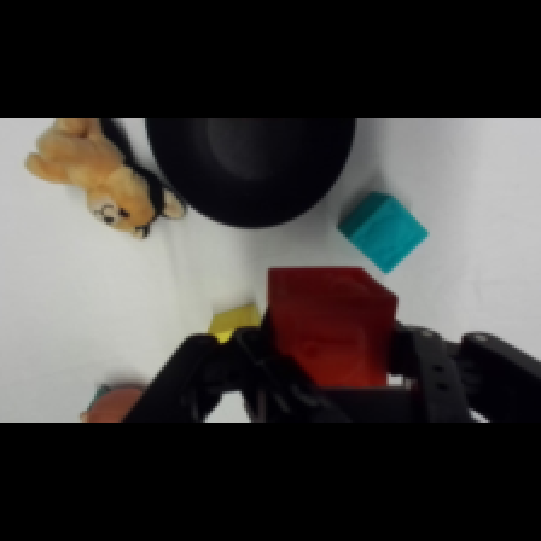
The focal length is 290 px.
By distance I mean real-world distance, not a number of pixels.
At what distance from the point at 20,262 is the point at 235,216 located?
0.28 metres

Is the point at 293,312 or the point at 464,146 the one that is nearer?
the point at 293,312

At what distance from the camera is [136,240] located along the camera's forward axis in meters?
0.34

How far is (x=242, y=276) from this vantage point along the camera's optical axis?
0.35 m

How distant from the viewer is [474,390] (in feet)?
0.36

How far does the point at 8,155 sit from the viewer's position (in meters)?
0.31

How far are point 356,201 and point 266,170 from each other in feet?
0.34

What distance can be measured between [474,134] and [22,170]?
18.91 inches

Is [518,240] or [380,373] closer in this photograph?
[380,373]

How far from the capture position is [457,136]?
300 mm

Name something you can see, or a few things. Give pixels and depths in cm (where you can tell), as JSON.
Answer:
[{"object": "yellow cube", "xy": [235, 322]}, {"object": "black bowl", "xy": [252, 167], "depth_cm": 31.1}, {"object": "small tan plush toy", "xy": [102, 182], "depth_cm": 26.9}, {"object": "red cube", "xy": [329, 327], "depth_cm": 12.4}, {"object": "cyan cube", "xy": [382, 230], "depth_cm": 28.1}]

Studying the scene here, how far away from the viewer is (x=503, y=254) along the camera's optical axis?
33.9 cm

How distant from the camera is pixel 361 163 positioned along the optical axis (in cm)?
31.0

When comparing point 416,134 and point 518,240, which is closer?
point 416,134

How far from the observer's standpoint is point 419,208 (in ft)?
1.06

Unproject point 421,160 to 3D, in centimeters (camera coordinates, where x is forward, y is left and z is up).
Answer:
(30.8, -15.8, 12.0)

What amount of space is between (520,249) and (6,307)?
632 mm

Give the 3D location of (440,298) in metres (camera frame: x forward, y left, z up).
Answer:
(0.359, -0.208, -0.030)
